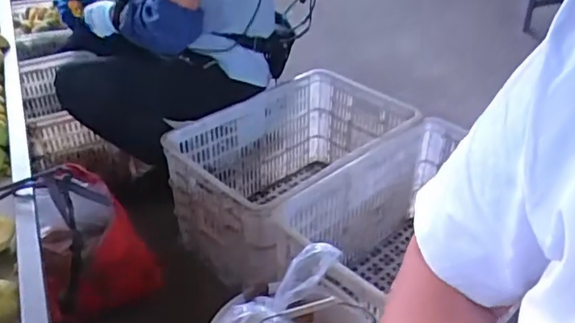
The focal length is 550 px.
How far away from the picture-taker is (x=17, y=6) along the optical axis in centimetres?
199.0

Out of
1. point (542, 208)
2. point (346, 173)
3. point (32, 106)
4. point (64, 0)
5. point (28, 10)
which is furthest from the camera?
point (28, 10)

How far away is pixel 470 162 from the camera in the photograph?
353mm

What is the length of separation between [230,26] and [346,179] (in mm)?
504

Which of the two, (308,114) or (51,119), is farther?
(308,114)

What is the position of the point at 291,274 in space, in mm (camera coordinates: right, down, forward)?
(7, 173, 841)

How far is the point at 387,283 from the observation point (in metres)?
1.243

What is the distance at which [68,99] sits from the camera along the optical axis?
1.188 meters

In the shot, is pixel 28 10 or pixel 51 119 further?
pixel 28 10

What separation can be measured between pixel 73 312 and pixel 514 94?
0.906 m

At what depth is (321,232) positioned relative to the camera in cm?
113.3

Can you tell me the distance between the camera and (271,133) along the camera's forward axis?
1488 mm

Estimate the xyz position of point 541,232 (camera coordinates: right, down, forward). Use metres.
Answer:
(0.127, 0.035, 0.275)

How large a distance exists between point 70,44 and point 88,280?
1066 millimetres

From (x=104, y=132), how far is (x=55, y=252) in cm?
38.9

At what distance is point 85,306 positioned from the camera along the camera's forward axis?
1.002m

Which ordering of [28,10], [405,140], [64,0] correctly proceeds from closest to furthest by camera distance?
[405,140] < [64,0] < [28,10]

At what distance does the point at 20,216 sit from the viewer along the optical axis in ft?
2.394

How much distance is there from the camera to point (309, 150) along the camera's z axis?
1.601m

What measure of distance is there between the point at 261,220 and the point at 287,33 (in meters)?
0.544

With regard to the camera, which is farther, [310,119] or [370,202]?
[310,119]

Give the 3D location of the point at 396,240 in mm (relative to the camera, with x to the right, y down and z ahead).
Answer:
(267, 192, 1342)

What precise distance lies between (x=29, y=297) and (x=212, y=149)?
30.57 inches
